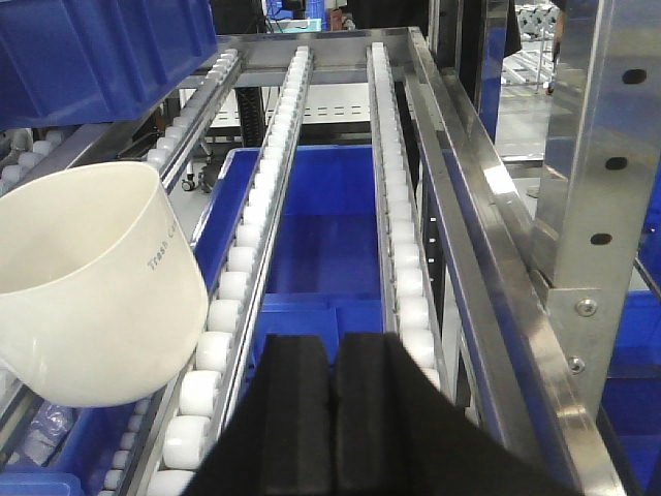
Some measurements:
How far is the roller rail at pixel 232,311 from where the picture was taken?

The depth is 15.2 in.

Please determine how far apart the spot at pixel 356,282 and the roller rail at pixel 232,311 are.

22.3 in or so.

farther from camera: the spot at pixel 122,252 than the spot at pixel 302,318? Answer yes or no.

no

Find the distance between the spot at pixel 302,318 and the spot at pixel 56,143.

Somewhere around 16.0 in.

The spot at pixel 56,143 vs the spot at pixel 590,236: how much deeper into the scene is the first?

Around 14.6 in, I think.

